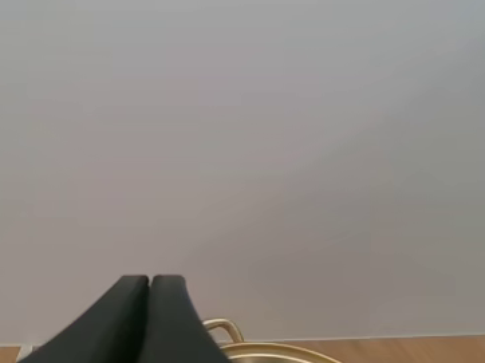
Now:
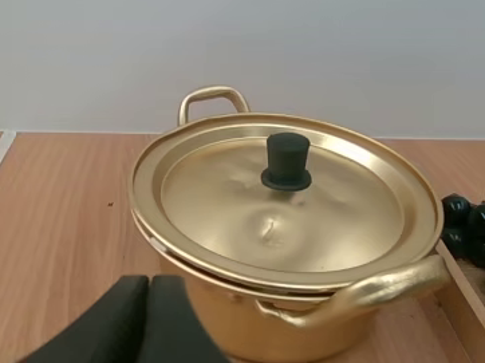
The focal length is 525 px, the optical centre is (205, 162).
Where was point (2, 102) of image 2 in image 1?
[21, 320]
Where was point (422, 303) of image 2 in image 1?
out of view
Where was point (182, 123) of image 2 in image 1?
hidden
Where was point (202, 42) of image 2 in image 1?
[201, 263]
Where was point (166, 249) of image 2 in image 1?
out of view
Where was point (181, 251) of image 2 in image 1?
out of view
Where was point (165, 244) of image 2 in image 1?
out of view
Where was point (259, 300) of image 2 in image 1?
out of view
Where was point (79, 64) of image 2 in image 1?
[92, 286]
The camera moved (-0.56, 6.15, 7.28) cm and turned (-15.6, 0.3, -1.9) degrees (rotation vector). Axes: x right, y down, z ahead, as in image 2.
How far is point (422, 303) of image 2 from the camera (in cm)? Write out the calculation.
In image 1: out of view, so can't triangulate
Depth: about 32.0 cm
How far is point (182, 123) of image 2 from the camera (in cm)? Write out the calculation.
In image 1: hidden, so can't triangulate
Depth: about 35.5 cm
